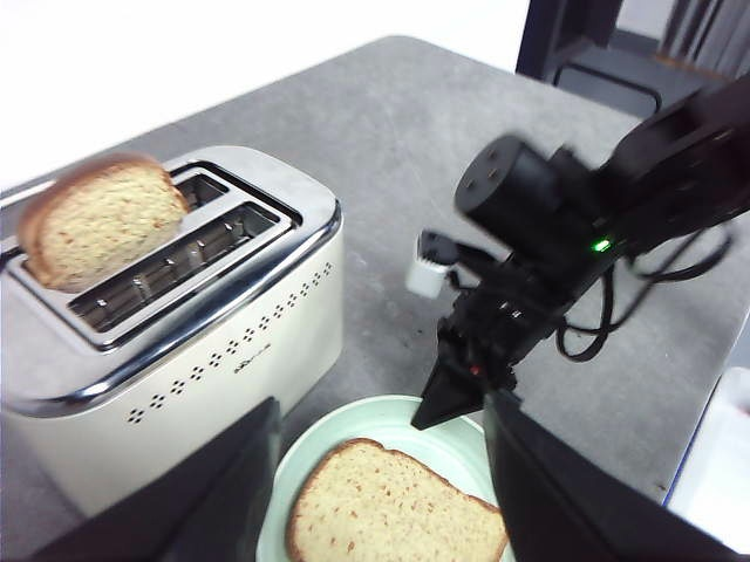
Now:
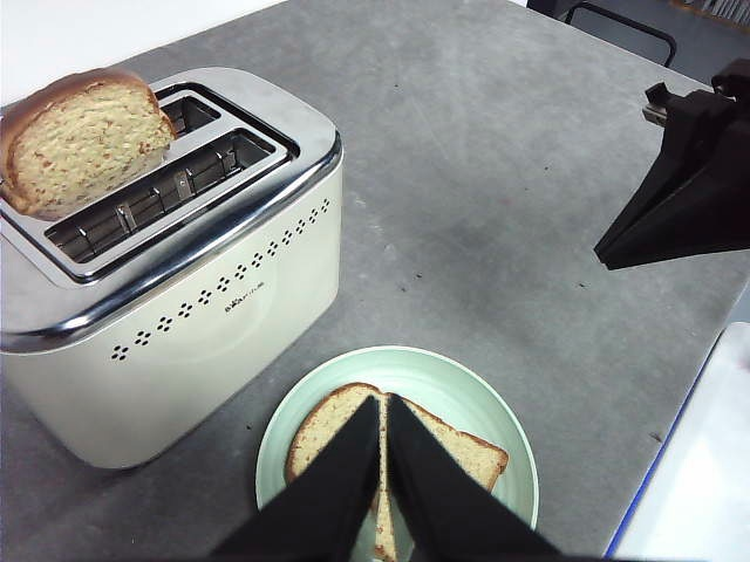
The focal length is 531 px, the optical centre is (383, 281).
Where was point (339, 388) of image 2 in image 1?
[341, 445]
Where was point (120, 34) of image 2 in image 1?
[133, 112]
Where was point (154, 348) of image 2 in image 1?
[167, 410]
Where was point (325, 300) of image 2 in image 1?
[329, 358]
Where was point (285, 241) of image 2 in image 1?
[290, 304]
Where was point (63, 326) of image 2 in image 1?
[84, 392]
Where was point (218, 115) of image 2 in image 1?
[227, 190]
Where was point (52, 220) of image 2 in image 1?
[73, 293]
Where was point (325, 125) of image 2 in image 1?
[325, 196]
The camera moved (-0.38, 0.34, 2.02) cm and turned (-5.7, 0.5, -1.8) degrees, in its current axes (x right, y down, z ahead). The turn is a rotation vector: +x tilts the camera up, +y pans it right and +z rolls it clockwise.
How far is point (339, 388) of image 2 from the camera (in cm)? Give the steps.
Match in image 1: (341, 445)
Lens distortion: small
With the camera's turn undone = (341, 445) rotated by (5.7, -0.5, 1.8) degrees = (333, 387)
Parallax in x = 333 - 339 = -6 px, too small to triangulate
Estimated depth ≈ 43.2 cm
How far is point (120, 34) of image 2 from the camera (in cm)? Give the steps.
Match in image 1: (133, 112)
Lens distortion: small
With the camera's turn undone = (133, 112) rotated by (5.7, -0.5, 1.8) degrees = (124, 43)
Parallax in y = 43 - 34 = 9 px, too small to triangulate
Estimated depth ≈ 72.6 cm
